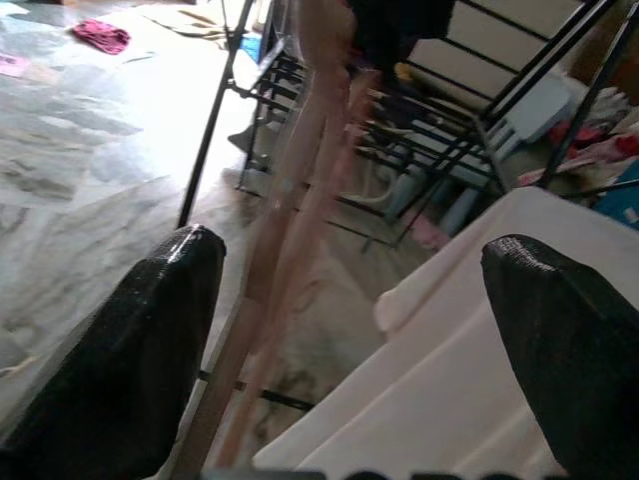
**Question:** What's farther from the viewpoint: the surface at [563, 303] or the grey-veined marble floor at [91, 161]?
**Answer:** The grey-veined marble floor at [91, 161], I'd say.

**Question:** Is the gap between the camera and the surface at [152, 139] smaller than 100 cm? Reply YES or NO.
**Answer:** NO

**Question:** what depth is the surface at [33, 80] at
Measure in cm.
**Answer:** The surface at [33, 80] sits about 132.6 cm away.

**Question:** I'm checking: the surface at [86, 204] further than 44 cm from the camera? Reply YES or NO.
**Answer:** YES

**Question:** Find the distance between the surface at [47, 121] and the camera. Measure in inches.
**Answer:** I'd say 47.6 in.

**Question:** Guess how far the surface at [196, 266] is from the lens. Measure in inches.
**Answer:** It's 3.2 in away.

